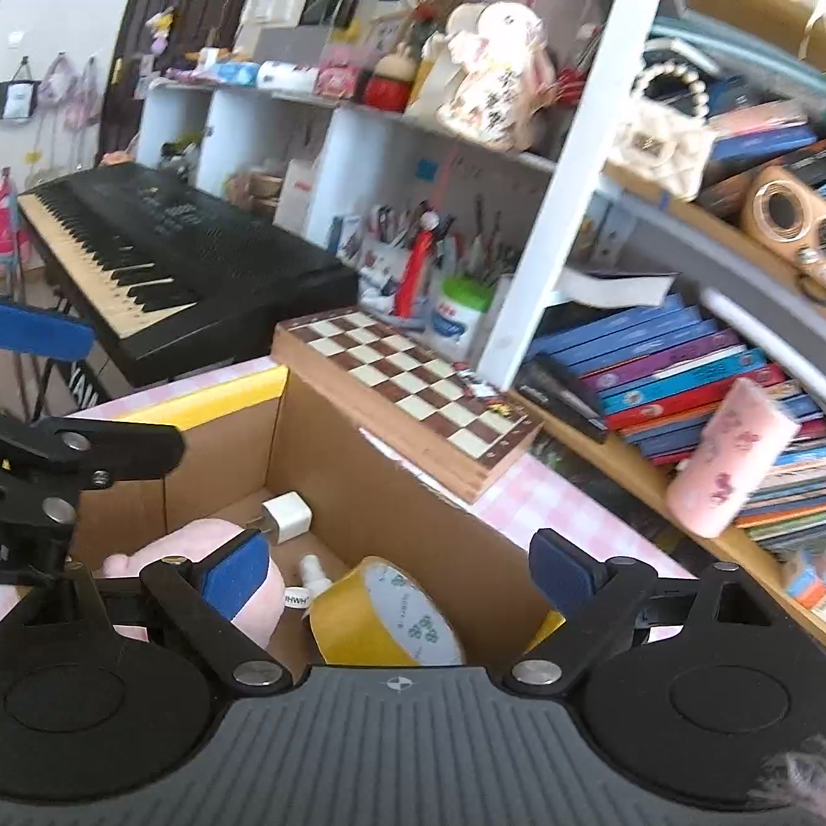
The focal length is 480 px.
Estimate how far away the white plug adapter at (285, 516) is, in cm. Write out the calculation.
Physical size ≈ 3.2 cm
Edge pixels: (277, 497), (294, 538)
Apparent size = √((294 − 277)² + (538 − 497)²) = 44 px
Depth = focal length × physical size / apparent size = 480 × 3.2 / 44 = 34.9 cm
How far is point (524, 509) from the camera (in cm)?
45.0
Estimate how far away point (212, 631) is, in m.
0.06
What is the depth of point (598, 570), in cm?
9.2
